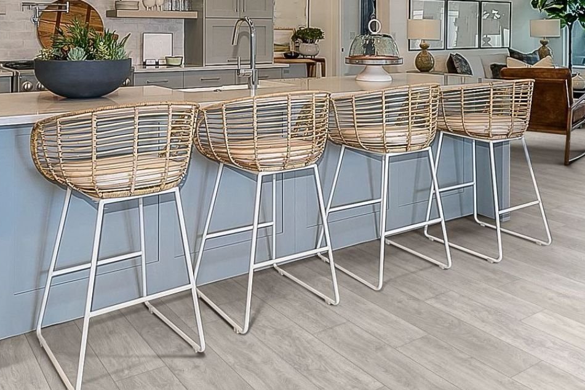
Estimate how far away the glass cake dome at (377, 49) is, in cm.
365.2
